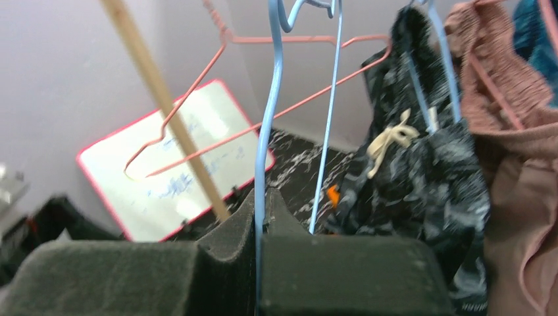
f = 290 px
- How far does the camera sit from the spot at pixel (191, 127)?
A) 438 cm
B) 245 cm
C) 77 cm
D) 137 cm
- C) 77 cm
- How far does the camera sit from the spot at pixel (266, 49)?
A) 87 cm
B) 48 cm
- A) 87 cm
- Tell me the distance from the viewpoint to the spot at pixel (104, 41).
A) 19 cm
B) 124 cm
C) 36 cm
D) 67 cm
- D) 67 cm
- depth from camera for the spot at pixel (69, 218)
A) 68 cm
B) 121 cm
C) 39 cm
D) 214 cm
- C) 39 cm
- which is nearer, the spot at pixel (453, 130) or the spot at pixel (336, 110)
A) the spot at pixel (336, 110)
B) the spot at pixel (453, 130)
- B) the spot at pixel (453, 130)
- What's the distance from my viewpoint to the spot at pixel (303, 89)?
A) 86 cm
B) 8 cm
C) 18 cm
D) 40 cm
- A) 86 cm
